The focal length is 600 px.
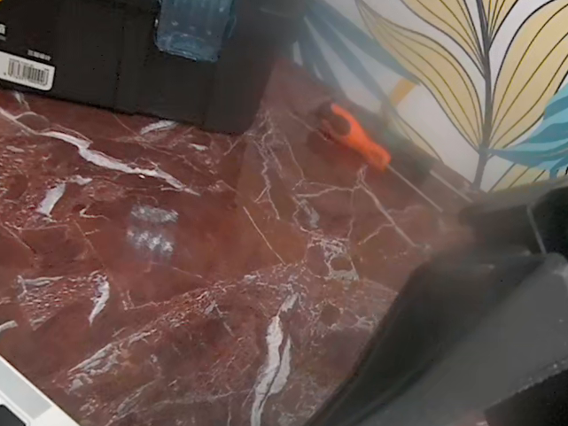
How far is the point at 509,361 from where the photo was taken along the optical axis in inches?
4.81

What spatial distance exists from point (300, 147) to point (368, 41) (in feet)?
0.682

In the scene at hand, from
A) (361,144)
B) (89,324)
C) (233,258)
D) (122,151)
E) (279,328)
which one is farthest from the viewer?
(361,144)

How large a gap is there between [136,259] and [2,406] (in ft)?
0.425

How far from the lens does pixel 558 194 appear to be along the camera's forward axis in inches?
5.51

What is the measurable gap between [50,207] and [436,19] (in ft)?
1.460

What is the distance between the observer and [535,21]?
0.607 m

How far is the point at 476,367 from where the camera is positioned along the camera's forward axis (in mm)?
123

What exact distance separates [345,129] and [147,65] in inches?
7.64

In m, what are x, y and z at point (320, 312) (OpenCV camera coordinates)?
(0.028, 0.068, 0.421)

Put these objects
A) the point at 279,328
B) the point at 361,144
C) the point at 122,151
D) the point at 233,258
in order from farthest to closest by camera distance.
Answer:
the point at 361,144, the point at 122,151, the point at 233,258, the point at 279,328

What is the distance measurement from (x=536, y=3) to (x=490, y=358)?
0.568 m

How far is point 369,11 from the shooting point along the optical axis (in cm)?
70.1

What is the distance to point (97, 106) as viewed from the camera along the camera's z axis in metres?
0.509

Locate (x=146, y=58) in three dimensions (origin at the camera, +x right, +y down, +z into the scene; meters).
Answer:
(-0.098, -0.103, 0.483)

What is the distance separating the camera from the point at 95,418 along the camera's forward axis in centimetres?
31.2

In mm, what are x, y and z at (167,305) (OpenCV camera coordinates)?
(-71, 56, 382)

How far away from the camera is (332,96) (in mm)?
676

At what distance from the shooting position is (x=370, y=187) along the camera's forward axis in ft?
1.849

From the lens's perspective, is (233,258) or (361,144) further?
(361,144)

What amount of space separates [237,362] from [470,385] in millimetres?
257

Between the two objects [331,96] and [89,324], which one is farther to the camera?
[331,96]
